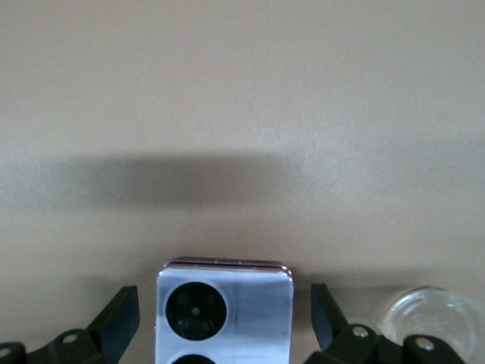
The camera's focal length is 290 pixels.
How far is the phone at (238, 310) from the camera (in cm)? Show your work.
True size ≈ 7.5 cm
Edges: (157, 310), (292, 310)
Size in pixels = 292 - 157 = 135 px
Distance = focal length * true size / size in pixels = 290 * 7.5 / 135 = 16.1 cm
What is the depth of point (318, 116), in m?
0.171
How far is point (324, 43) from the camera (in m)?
0.169
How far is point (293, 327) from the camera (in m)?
0.176
